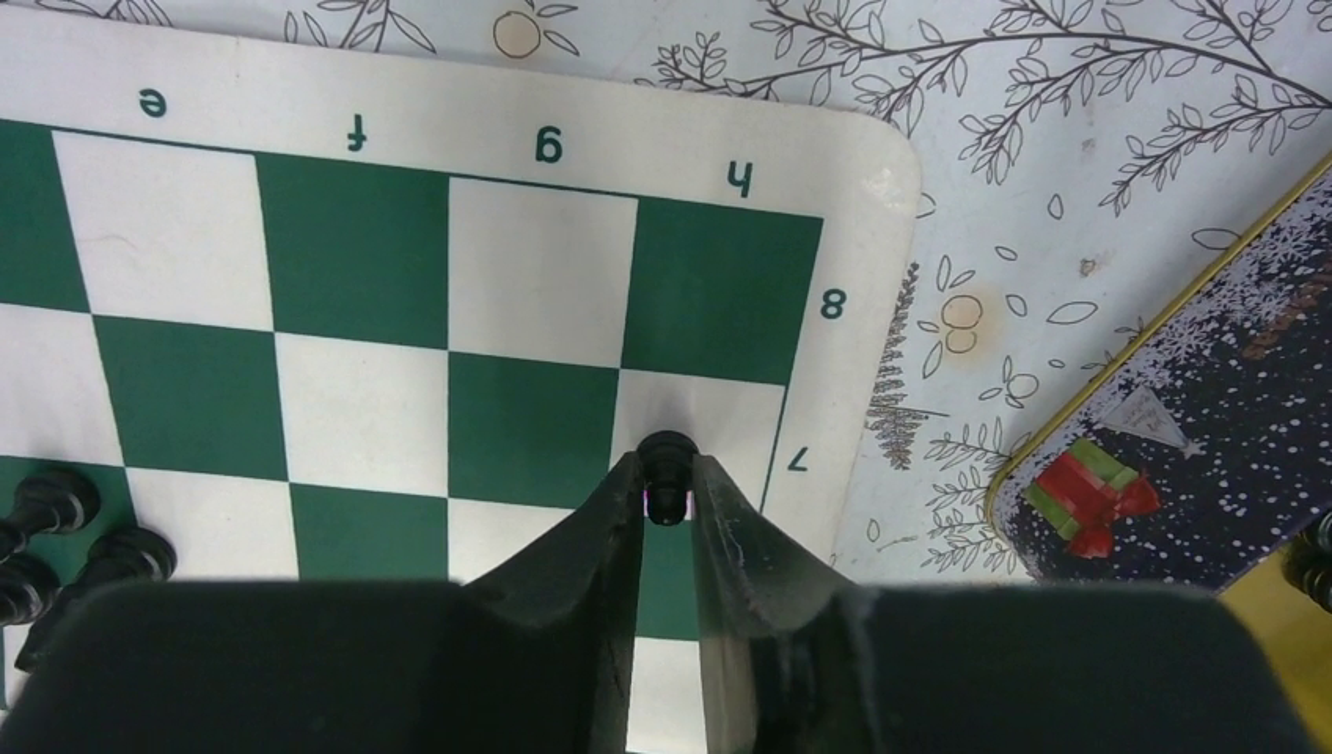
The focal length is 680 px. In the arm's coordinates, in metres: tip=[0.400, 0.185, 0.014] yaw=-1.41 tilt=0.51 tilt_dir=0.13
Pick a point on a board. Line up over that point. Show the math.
Board: pixel (390, 275)
Spot straight below the gripper: (668, 468)
Gap right in the picture ≈ -0.057 m
Gap up in the picture ≈ 0.043 m
Picture right, in the arm's axes = (cos(yaw), sin(yaw)) = (cos(-1.41), sin(-1.41)) = (0.160, -0.987)
Picture up, in the arm's axes = (-sin(yaw), cos(yaw)) = (0.987, 0.160)
Move = gap right · picture right + gap up · picture up = -0.057 · (0.160, -0.987) + 0.043 · (0.987, 0.160) = (0.033, 0.063) m
New position = tip + move = (0.400, 0.185) + (0.033, 0.063) = (0.433, 0.248) m
Distance to move = √(0.033² + 0.063²) = 0.071 m
Lined up to begin with (within 0.02 m)? 0.071 ≥ 0.02, so no
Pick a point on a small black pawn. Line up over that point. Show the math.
Small black pawn: pixel (57, 501)
Spot straight below the gripper: (668, 468)
Gap right in the picture ≈ -0.137 m
Gap up in the picture ≈ -0.006 m
Picture right, in the arm's axes = (cos(yaw), sin(yaw)) = (cos(-1.41), sin(-1.41)) = (0.160, -0.987)
Picture up, in the arm's axes = (-sin(yaw), cos(yaw)) = (0.987, 0.160)
Move = gap right · picture right + gap up · picture up = -0.137 · (0.160, -0.987) + (-0.006) · (0.987, 0.160) = (-0.028, 0.134) m
New position = tip + move = (0.400, 0.185) + (-0.028, 0.134) = (0.372, 0.319) m
Distance to move = √((-0.028)² + 0.134²) = 0.137 m
Lined up to begin with (within 0.02 m)? 0.137 ≥ 0.02, so no
